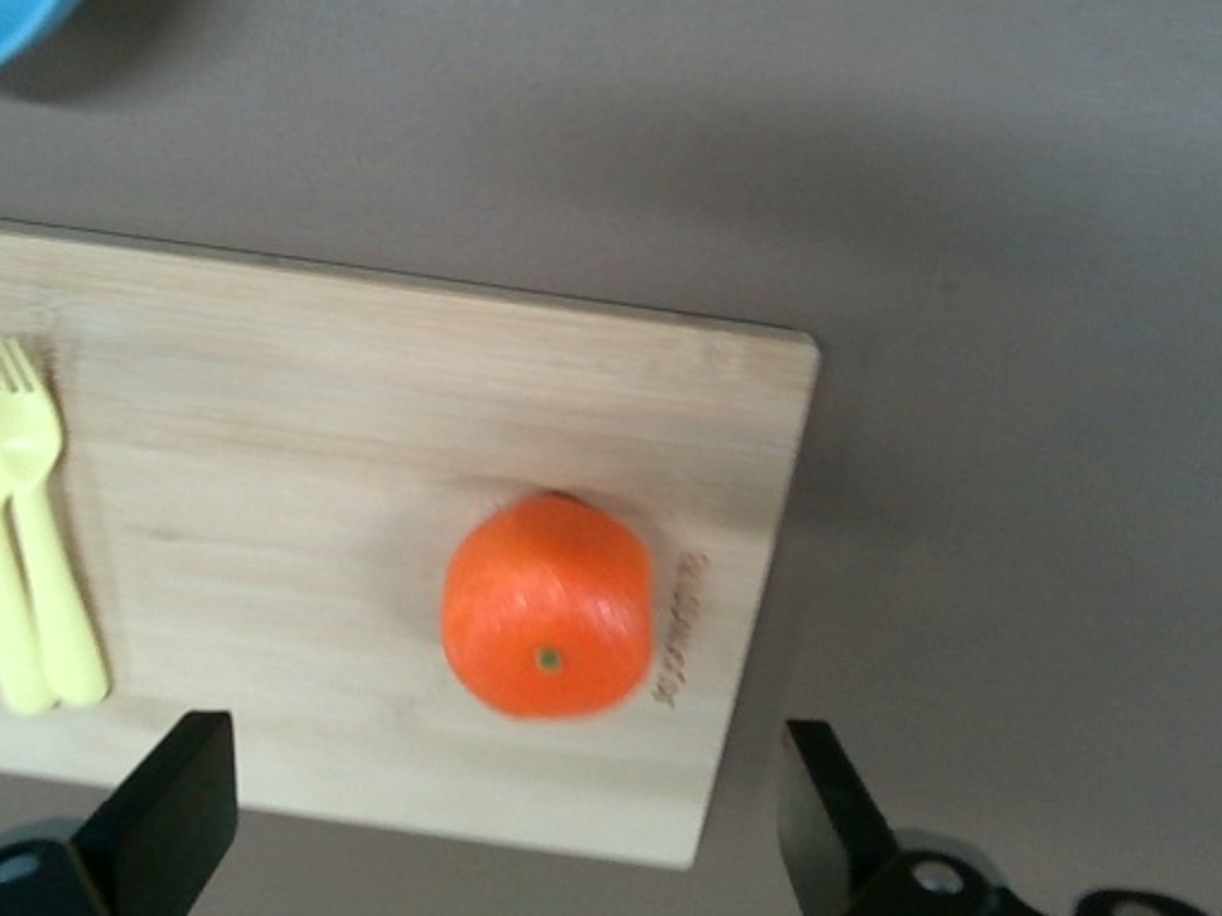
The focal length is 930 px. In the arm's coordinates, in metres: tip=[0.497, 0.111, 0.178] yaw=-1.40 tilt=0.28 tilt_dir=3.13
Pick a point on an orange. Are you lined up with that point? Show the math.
Orange: at (546, 589)
Spot straight below the gripper: (561, 428)
Gap right in the image ≈ -0.002 m
Gap up in the image ≈ -0.032 m
Image right, in the arm's axes = (cos(yaw), sin(yaw)) = (cos(-1.40), sin(-1.40)) = (0.170, -0.985)
Image up, in the arm's axes = (-sin(yaw), cos(yaw)) = (0.985, 0.170)
Move = gap right × image right + gap up × image up = -0.002 × (0.170, -0.985) + (-0.032) × (0.985, 0.170) = (-0.032, -0.003) m
Target = tip + move = (0.497, 0.111) + (-0.032, -0.003) = (0.465, 0.108) m
Length of the move = √((-0.032)² + (-0.003)²) = 0.032 m
Lined up (within 0.02 m)? 0.032 ≥ 0.02, so no
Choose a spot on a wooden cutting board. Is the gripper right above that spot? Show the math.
Wooden cutting board: at (297, 431)
Spot straight below the gripper: (561, 428)
Gap right in the image ≈ -0.094 m
Gap up in the image ≈ -0.001 m
Image right, in the arm's axes = (cos(yaw), sin(yaw)) = (cos(-1.40), sin(-1.40)) = (0.170, -0.985)
Image up, in the arm's axes = (-sin(yaw), cos(yaw)) = (0.985, 0.170)
Move = gap right × image right + gap up × image up = -0.094 × (0.170, -0.985) + (-0.001) × (0.985, 0.170) = (-0.017, 0.092) m
Target = tip + move = (0.497, 0.111) + (-0.017, 0.092) = (0.480, 0.203) m
Length of the move = √((-0.017)² + 0.092²) = 0.094 m
Lined up (within 0.02 m)? 0.094 ≥ 0.02, so no
